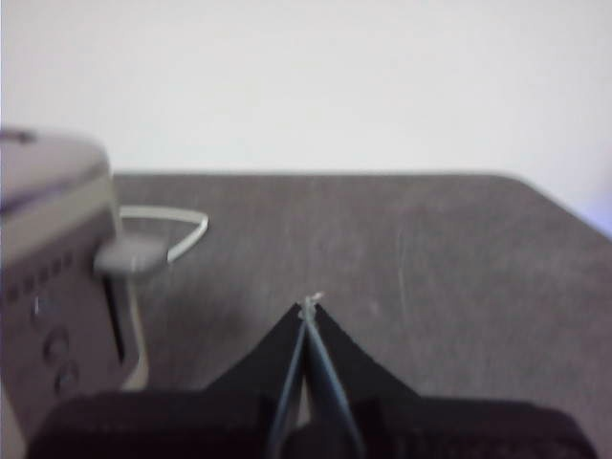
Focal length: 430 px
Operator: What's the approach-axis offset to the toaster at <52, 277> from the fingertips (millimetres)? Number only.
Robot: 51
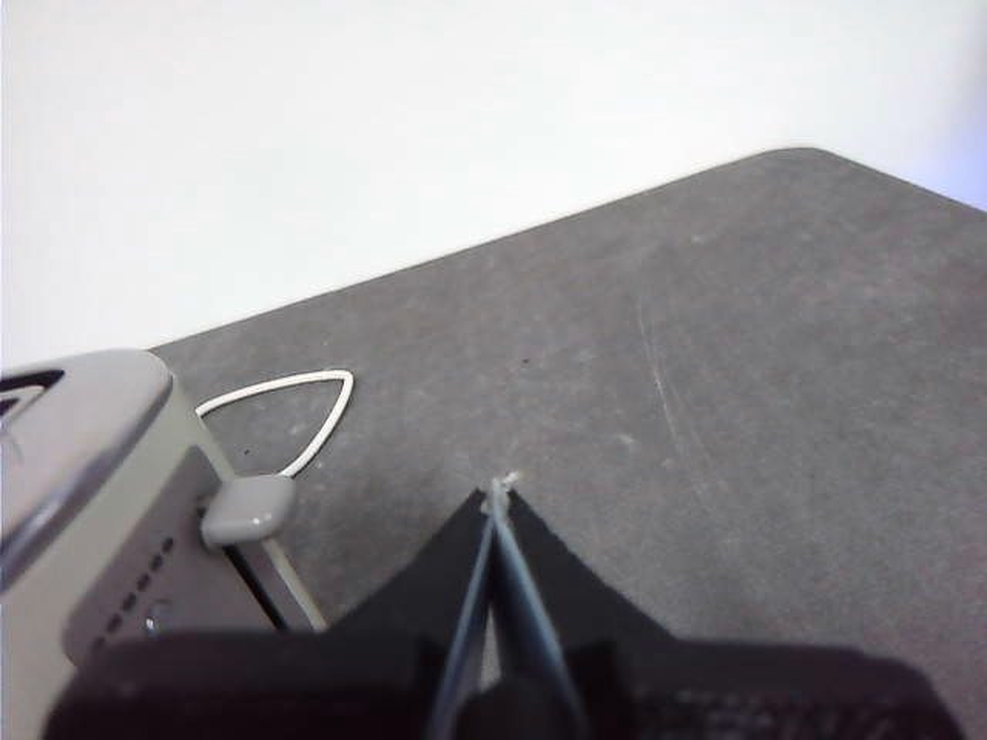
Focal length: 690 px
Operator: What's the approach-axis offset to the toaster at <85, 511> from the fingertips (millimetres)? Number only.
Robot: 55
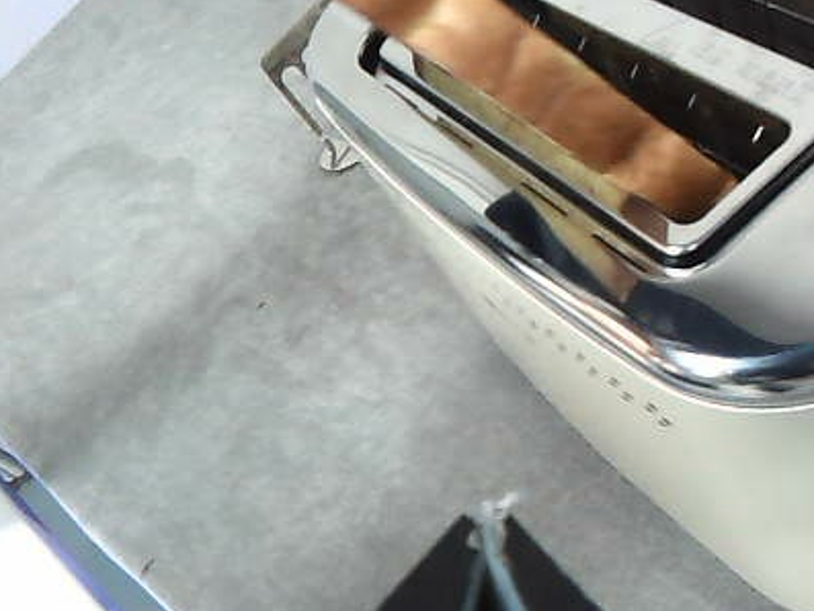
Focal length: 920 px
Operator: What's the approach-axis offset to the toaster at <792, 296> from the fingertips (millimetres)? Number only.
Robot: 71
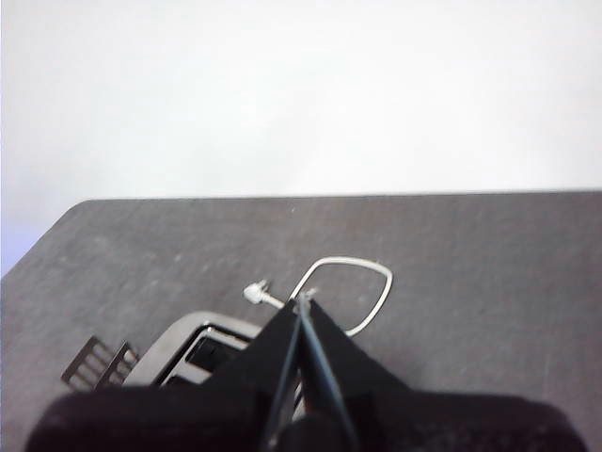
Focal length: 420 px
Operator: What's the approach-axis offset to the toaster at <203, 343> from the fingertips (millimetres)? Number only.
Robot: 294
